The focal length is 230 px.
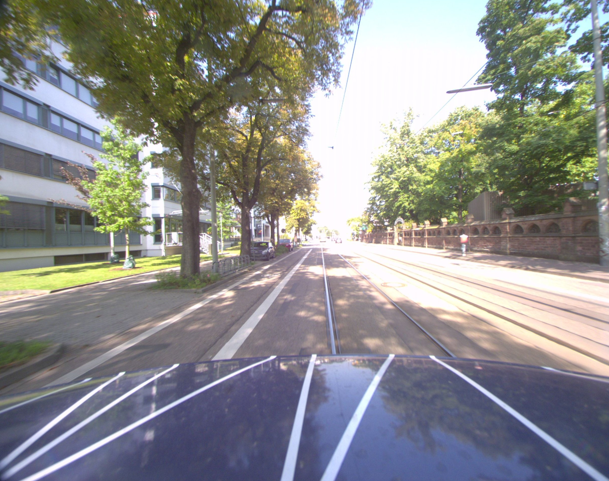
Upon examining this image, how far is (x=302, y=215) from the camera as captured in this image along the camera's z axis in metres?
40.8

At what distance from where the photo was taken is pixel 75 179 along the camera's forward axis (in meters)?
13.9

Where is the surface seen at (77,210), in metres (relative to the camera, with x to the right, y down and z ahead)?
(-15.57, -2.06, 16.62)

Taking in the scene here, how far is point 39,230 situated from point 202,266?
963 centimetres

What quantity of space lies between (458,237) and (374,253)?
678 cm

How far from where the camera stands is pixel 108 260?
18997 mm

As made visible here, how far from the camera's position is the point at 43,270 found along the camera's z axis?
13.8 meters

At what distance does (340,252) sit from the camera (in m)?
23.3

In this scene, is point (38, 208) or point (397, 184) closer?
point (38, 208)

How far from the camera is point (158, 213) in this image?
2273 centimetres

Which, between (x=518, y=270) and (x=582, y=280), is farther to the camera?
(x=518, y=270)

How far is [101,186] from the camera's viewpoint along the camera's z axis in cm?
1278

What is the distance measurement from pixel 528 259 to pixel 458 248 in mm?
6688

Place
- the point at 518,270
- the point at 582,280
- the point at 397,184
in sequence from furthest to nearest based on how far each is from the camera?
the point at 397,184, the point at 518,270, the point at 582,280

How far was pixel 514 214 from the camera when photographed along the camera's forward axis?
42.4ft

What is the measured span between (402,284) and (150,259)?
67.4ft

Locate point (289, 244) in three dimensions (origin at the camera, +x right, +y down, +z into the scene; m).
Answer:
(-1.74, 0.47, 29.41)

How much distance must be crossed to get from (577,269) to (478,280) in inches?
183

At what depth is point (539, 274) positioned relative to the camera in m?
8.57

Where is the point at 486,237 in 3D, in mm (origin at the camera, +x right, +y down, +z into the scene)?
(12307, -193, 14878)

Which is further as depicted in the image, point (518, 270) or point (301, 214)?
point (301, 214)

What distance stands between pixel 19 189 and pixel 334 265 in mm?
18159

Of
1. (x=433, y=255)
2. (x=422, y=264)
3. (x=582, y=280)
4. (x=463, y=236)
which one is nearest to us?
(x=582, y=280)
